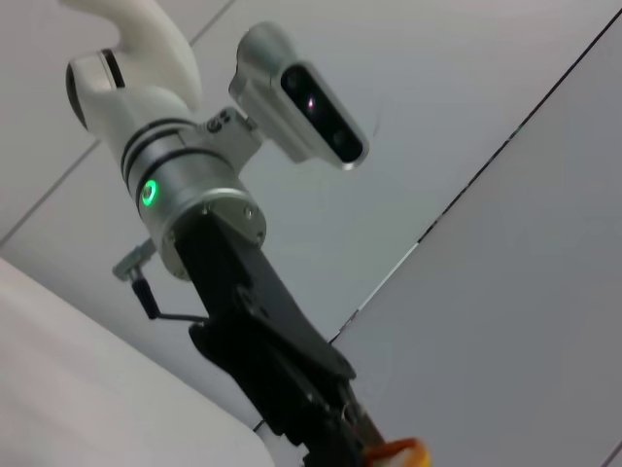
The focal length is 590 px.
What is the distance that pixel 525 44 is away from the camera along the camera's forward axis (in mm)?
852

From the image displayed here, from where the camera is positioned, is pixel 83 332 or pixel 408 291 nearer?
pixel 83 332

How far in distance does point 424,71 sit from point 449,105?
64mm

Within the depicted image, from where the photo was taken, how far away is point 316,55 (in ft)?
2.507

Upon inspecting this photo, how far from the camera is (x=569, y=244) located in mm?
704

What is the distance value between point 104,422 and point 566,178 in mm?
609

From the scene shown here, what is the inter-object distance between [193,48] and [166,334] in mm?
373

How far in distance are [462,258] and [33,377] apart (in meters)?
0.533

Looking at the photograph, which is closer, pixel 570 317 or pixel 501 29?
pixel 570 317

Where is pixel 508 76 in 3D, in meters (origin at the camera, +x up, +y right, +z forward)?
(0.229, 0.276, 0.858)

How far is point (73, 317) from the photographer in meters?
0.689

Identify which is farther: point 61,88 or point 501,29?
point 501,29

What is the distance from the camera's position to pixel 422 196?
872 mm

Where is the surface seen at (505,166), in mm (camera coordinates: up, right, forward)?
(97, 267, 840)

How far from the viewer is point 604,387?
586 mm

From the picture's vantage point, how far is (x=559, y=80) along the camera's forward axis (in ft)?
2.937

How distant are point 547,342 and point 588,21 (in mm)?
506

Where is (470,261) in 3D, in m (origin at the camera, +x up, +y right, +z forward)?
(-0.035, 0.204, 0.785)

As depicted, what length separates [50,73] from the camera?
0.662m

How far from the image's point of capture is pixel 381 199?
2.805ft

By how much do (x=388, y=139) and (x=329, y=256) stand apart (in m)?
0.186
